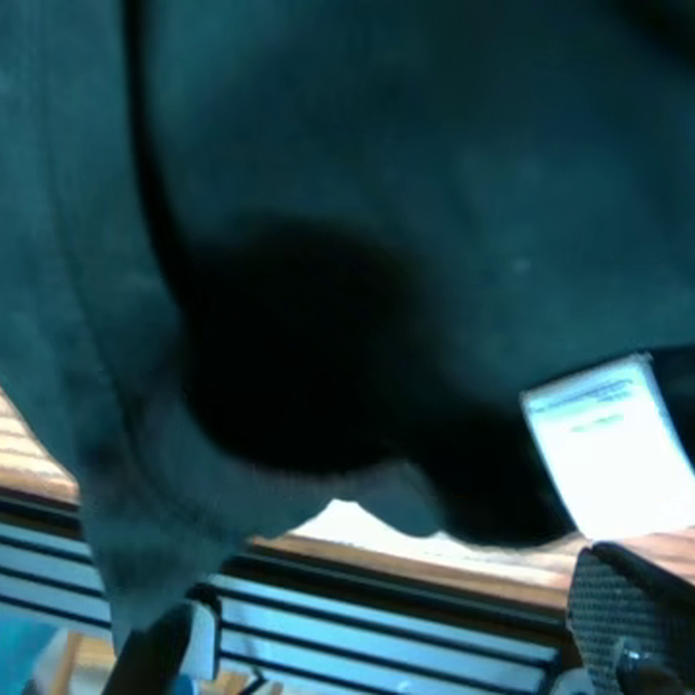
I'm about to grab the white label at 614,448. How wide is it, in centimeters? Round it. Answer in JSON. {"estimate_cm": 3}
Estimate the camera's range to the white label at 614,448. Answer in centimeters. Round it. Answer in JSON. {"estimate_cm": 13}
